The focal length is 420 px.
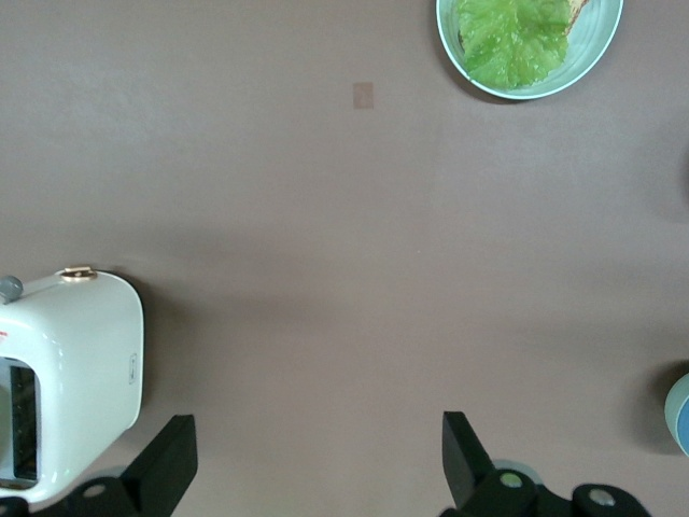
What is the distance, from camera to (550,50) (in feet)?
1.466

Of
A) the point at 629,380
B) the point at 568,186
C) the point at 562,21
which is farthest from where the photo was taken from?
the point at 629,380

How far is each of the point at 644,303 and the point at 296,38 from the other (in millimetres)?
540

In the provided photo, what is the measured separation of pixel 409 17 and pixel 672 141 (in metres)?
0.340

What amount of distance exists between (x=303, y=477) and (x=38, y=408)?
1.152 feet

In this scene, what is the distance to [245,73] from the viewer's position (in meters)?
0.496

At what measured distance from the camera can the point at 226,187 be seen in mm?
525

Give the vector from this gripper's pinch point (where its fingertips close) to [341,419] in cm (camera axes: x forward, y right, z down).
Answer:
(41.8, 0.2, 15.6)

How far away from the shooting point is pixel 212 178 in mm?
523

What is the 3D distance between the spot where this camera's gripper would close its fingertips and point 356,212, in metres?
0.380

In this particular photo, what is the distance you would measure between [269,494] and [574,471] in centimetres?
43.8

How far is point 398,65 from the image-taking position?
0.485 meters

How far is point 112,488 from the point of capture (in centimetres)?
10.4

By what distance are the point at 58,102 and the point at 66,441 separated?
40.1 centimetres

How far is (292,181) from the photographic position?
51.9 cm

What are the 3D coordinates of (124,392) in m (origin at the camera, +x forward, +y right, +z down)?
(0.531, -0.287, 0.166)

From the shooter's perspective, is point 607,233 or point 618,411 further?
point 618,411

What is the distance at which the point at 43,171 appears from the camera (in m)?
0.534

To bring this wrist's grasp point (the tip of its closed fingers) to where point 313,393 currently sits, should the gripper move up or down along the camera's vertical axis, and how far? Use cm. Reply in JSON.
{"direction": "down", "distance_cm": 11.8}

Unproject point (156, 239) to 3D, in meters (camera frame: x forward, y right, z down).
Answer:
(0.544, -0.250, -0.031)

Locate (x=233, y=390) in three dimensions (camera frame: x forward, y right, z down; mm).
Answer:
(582, -161, 178)

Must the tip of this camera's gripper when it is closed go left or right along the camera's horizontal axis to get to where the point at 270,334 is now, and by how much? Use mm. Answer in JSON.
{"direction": "left", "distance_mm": 93}

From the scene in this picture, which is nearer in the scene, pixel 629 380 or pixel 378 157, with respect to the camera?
pixel 378 157

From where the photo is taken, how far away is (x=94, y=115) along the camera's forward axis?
516 millimetres

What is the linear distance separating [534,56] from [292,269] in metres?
0.372

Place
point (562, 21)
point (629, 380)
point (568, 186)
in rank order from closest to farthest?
point (562, 21)
point (568, 186)
point (629, 380)

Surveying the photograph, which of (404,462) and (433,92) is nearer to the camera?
(433,92)
